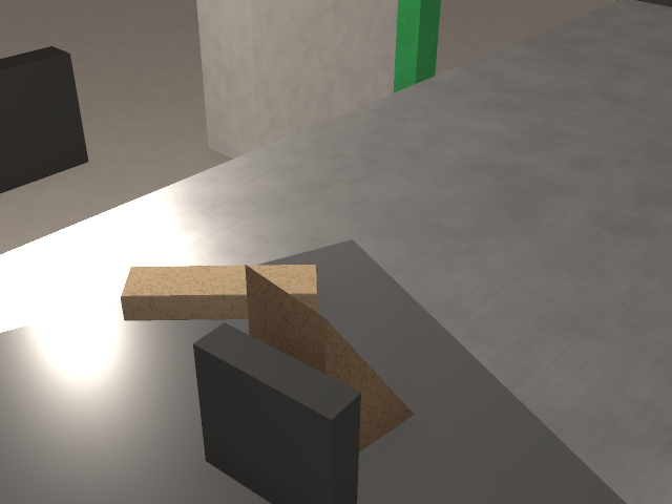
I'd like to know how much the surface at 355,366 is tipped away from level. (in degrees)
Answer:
90°
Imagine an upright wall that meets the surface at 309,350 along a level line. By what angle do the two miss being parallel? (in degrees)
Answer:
0°
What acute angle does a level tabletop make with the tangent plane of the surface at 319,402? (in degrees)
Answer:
0°
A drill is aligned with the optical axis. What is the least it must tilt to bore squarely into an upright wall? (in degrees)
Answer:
32°
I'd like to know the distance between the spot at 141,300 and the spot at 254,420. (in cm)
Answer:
18 centimeters
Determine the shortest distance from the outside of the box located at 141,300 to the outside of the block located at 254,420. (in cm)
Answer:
11 centimeters
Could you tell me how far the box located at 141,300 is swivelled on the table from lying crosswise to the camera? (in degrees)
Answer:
2°
